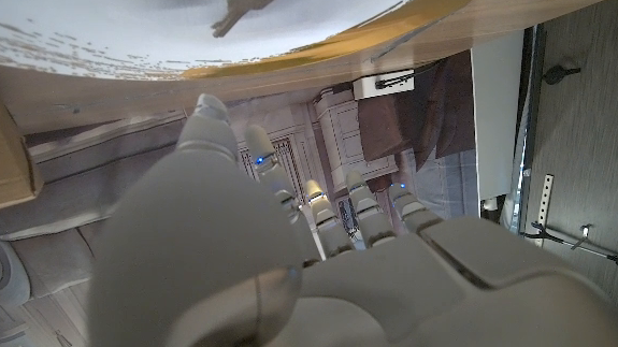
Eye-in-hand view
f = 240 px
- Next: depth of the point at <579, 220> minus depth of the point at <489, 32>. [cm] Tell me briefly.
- The point at <579, 220> is farther by 106.4 centimetres.
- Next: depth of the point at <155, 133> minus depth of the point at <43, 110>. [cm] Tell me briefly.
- The point at <155, 133> is farther by 27.6 centimetres.
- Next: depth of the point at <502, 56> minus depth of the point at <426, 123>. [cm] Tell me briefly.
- The point at <502, 56> is farther by 71.6 centimetres.
